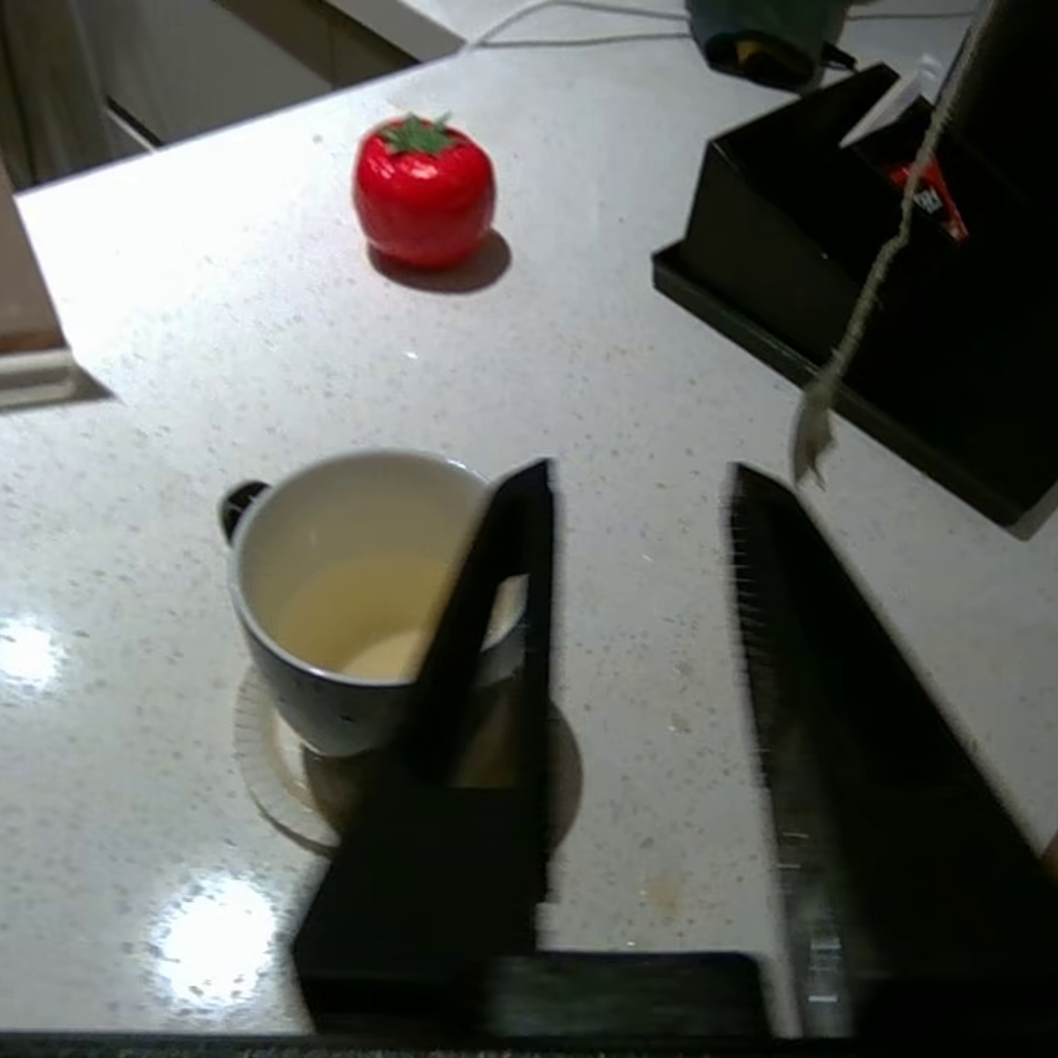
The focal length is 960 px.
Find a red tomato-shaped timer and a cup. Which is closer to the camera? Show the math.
Red tomato-shaped timer: pixel (425, 171), depth ~ 48.5 cm
Cup: pixel (347, 538), depth ~ 32.8 cm
Depths: 32.8 < 48.5
Closer to the camera: cup
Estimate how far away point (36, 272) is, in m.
0.42
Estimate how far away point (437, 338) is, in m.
0.50
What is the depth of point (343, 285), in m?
0.51
